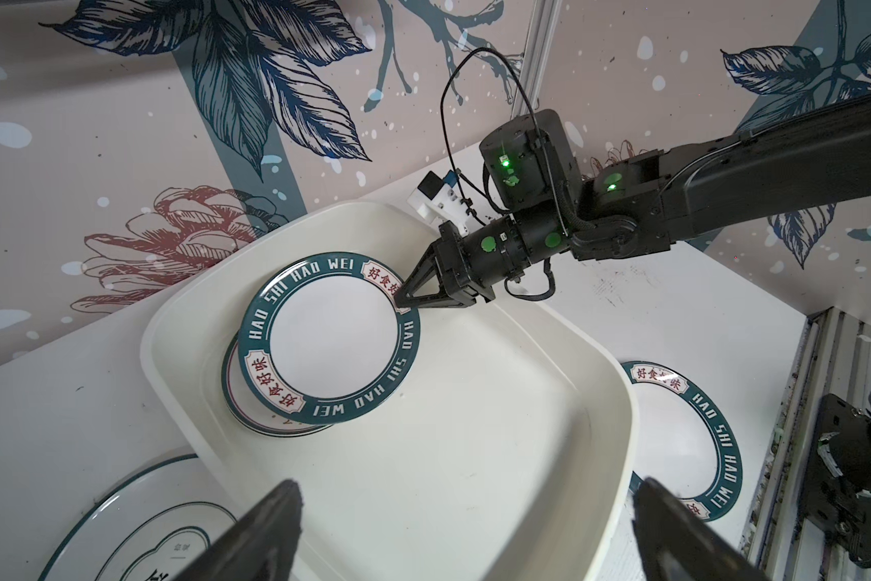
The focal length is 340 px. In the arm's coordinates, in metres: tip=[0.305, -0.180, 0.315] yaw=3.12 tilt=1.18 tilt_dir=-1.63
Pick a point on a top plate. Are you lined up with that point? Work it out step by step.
Top plate: at (328, 342)
Going straight down, the gripper lands at: (431, 579)
Gap right in the picture: about -0.138 m
Gap up in the picture: about 0.213 m
Picture right, in the arm's axes = (cos(yaw), sin(yaw)) = (cos(3.12), sin(3.12)) = (-1.000, 0.022)
Picture up, in the arm's axes = (-sin(yaw), cos(yaw)) = (-0.022, -1.000)
Move = gap right * picture right + gap up * picture up = -0.138 * (-1.000, 0.022) + 0.213 * (-0.022, -1.000) = (0.133, -0.216) m
Goal = tip + move = (0.305, -0.180) + (0.133, -0.216) = (0.438, -0.396) m
Distance to move = sqrt(0.133^2 + (-0.216)^2) = 0.254 m
Lined up (within 0.02 m)? 0.254 >= 0.02, so no
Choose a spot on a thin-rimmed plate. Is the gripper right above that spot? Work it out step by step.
Thin-rimmed plate: at (253, 414)
Going straight down, the gripper lands at: (431, 579)
Gap right in the picture: about -0.199 m
Gap up in the picture: about 0.132 m
Picture right, in the arm's axes = (cos(yaw), sin(yaw)) = (cos(3.12), sin(3.12)) = (-1.000, 0.022)
Picture up, in the arm's axes = (-sin(yaw), cos(yaw)) = (-0.022, -1.000)
Move = gap right * picture right + gap up * picture up = -0.199 * (-1.000, 0.022) + 0.132 * (-0.022, -1.000) = (0.196, -0.136) m
Goal = tip + move = (0.305, -0.180) + (0.196, -0.136) = (0.501, -0.316) m
Distance to move = sqrt(0.196^2 + (-0.136)^2) = 0.239 m
Lined up (within 0.02 m)? 0.239 >= 0.02, so no
